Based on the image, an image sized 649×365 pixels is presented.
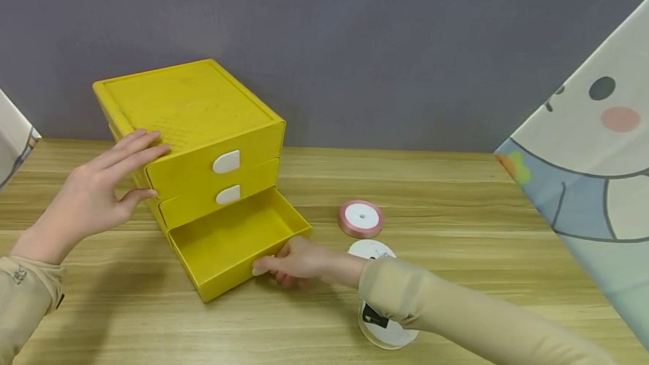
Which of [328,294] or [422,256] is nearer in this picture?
[328,294]

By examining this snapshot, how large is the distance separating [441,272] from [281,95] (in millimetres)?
425

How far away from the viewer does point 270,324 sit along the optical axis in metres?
0.449

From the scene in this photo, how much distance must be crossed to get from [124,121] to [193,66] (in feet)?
0.530

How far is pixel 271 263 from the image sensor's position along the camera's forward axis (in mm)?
433

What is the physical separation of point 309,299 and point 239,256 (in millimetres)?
129

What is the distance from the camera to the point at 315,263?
15.59 inches

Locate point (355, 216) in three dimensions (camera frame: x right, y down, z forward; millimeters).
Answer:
(51, 65, 592)

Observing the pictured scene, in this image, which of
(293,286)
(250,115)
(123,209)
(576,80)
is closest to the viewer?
(123,209)

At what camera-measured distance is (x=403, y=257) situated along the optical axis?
1.880ft

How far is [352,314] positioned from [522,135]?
0.563 m

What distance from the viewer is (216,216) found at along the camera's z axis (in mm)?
546

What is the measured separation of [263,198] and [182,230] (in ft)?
0.489

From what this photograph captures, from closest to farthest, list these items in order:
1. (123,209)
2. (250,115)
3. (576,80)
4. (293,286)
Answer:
(123,209)
(250,115)
(293,286)
(576,80)

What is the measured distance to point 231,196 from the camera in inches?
18.13

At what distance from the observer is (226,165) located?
40.4 centimetres

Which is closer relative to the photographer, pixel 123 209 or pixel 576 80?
pixel 123 209

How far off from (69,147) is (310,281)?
55.8cm

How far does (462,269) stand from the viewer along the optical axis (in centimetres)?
57.6

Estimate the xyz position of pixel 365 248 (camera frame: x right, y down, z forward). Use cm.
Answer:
(6.4, 11.8, 54.7)

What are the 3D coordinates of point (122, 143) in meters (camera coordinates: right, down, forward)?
(-0.220, -0.047, 0.334)

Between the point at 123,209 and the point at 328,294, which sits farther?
the point at 328,294

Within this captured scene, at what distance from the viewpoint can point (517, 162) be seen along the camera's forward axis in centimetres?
76.8
